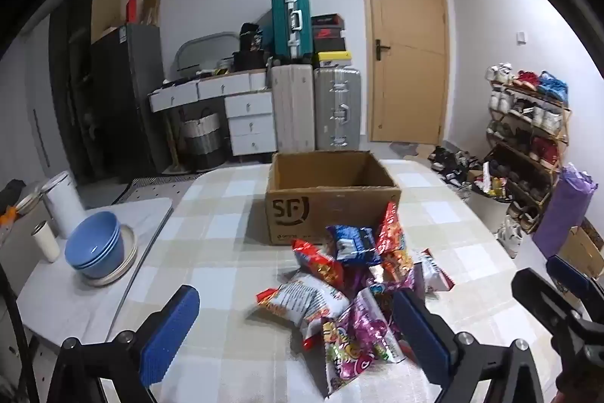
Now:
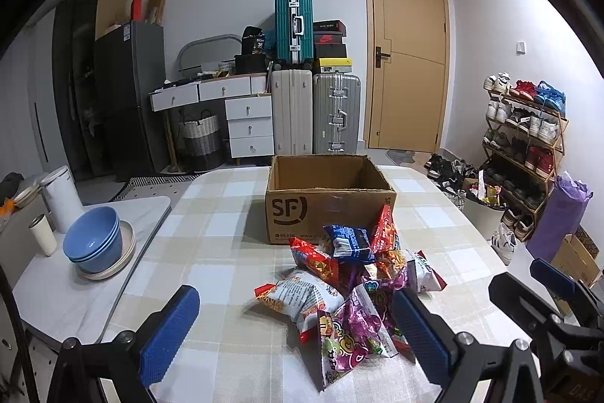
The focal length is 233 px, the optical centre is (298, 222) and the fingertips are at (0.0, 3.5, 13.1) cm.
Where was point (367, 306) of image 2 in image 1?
[372, 310]
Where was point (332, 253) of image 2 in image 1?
[335, 255]
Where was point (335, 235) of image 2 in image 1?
[339, 236]
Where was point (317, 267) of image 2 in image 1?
[321, 271]
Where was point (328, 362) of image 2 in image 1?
[333, 369]
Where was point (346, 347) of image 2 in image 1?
[351, 353]
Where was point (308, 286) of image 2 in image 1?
[311, 291]
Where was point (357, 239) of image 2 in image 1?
[362, 239]
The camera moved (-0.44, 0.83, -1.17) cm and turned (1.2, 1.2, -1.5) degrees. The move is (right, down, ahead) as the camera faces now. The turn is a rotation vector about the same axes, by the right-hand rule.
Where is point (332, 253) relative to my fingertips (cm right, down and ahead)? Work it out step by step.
Same point in image 1: (335, 255)
Lens distortion: small
Corrected for the turn = (335, 255) rotated by (-1.2, -1.2, 1.5) degrees = (329, 261)
Shift in y = 261 − 253 = 8 px, too small to triangulate
Estimated depth ≈ 30.7 cm
Right of the camera = (x − centre x) × depth ÷ focal length = (332 − 298) × 30.7 ÷ 233 = 4.5 cm
Down from the camera = (y − centre y) × depth ÷ focal length = (253 − 222) × 30.7 ÷ 233 = 4.1 cm
Offset = (right, down, depth) − fingertips = (4.5, 4.1, 30.7) − (0.0, 3.5, 13.1) = (4.5, 0.6, 17.6) cm
Is that point where the fingertips would close? no
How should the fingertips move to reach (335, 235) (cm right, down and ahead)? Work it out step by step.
Same point in image 1: (339, 236)
Lens distortion: small
Corrected for the turn = (339, 236) rotated by (-1.2, -1.2, 1.5) degrees = (334, 242)
Shift in y = 242 − 235 = 7 px, too small to triangulate
Estimated depth ≈ 32.0 cm
Right of the camera = (x − centre x) × depth ÷ focal length = (335 − 298) × 32.0 ÷ 233 = 5.1 cm
Down from the camera = (y − centre y) × depth ÷ focal length = (235 − 222) × 32.0 ÷ 233 = 1.8 cm
Offset = (right, down, depth) − fingertips = (5.1, 1.8, 32.0) − (0.0, 3.5, 13.1) = (5.1, -1.7, 18.9) cm
Is that point where the fingertips would close? no
